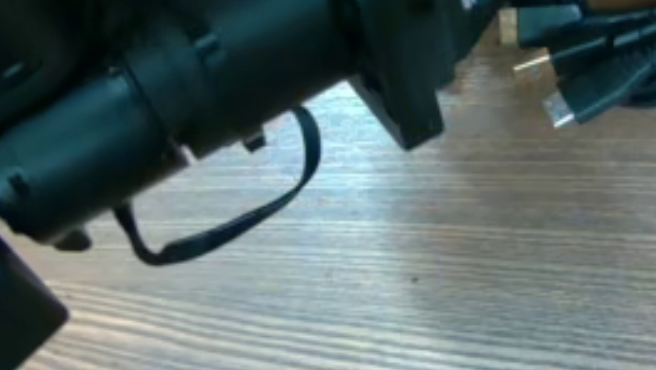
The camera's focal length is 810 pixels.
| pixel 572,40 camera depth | 25cm. |
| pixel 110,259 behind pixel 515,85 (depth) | 15cm. |
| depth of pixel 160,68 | 21cm. |
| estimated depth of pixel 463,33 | 23cm. |
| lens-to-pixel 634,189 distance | 27cm. |
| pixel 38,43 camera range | 18cm. |
